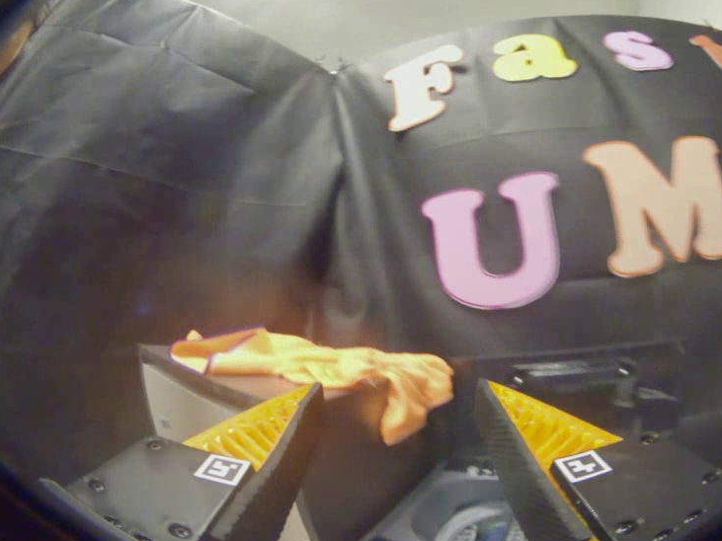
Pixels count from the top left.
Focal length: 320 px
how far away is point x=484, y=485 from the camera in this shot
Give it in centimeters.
31.7 cm.
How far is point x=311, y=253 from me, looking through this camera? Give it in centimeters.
75.8 cm.
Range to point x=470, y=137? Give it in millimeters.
658 mm.
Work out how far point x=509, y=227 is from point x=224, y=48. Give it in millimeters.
905 mm.
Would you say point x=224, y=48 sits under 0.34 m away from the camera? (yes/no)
No.
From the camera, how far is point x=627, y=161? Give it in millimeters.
437 mm.
